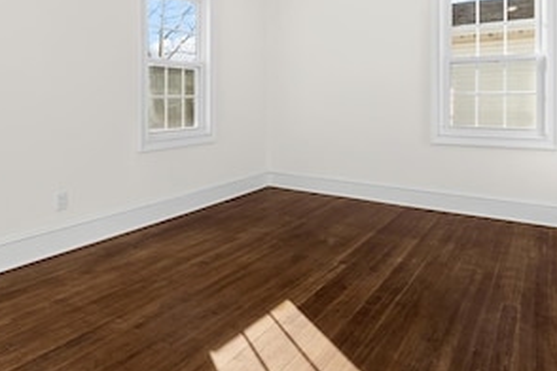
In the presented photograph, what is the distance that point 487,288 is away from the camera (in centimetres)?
279

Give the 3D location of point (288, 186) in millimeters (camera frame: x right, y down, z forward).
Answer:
(101, -67, 5393)

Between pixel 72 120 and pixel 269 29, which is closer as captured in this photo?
pixel 72 120

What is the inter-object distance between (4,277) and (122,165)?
1158mm

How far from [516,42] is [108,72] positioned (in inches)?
143

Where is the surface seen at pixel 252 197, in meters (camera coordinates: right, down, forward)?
(-0.31, 0.07, 4.95)

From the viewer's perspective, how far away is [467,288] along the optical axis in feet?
9.13

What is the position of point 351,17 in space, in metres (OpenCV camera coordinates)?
(0.80, -1.89, 4.56)

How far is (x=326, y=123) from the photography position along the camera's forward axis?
4.97 metres

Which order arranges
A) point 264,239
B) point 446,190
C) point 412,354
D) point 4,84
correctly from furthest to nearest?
point 446,190
point 264,239
point 4,84
point 412,354

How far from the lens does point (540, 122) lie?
3.95 meters

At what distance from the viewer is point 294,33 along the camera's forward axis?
4.95 meters

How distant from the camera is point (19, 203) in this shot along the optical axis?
112 inches

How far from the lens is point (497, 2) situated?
3.92 m

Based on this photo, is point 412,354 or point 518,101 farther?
point 518,101

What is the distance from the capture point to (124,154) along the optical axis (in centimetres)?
354

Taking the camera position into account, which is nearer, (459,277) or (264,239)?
(459,277)

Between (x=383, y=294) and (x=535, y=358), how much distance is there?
76 cm

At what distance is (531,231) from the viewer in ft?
12.6

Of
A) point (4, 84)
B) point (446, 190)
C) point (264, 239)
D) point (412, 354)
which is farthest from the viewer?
point (446, 190)

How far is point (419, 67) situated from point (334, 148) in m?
1.29

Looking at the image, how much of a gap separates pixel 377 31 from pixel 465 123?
1.27 m

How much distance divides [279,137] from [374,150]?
47.3 inches
